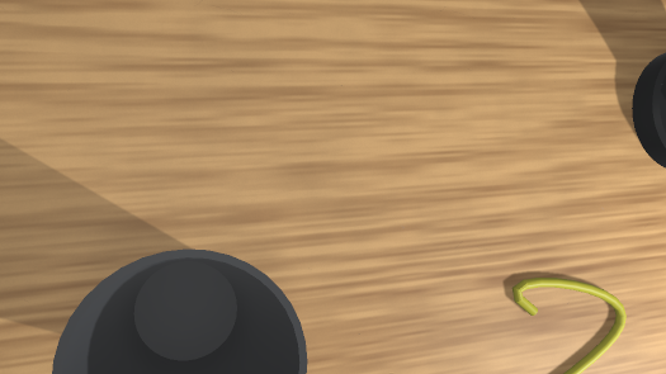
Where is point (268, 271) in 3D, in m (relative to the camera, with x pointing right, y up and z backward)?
(-0.038, -0.050, -0.306)

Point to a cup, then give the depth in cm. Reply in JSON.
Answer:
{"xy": [176, 345], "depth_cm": 28.7}

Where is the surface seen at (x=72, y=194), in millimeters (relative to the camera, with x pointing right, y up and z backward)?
(-139, -4, -279)

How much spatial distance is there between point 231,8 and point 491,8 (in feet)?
0.56

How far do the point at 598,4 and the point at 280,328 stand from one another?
32.2cm

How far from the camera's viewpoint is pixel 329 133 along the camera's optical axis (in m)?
0.32

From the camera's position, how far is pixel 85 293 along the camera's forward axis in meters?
0.28

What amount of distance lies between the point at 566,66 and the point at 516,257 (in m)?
0.14

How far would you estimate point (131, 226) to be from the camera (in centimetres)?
28.6

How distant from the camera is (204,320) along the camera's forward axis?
0.29 metres

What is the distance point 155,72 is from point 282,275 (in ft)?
0.44

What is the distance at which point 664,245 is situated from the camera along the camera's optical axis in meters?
0.39

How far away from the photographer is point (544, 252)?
0.36 metres

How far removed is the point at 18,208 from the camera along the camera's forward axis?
0.891 ft

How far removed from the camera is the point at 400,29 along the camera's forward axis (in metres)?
0.33
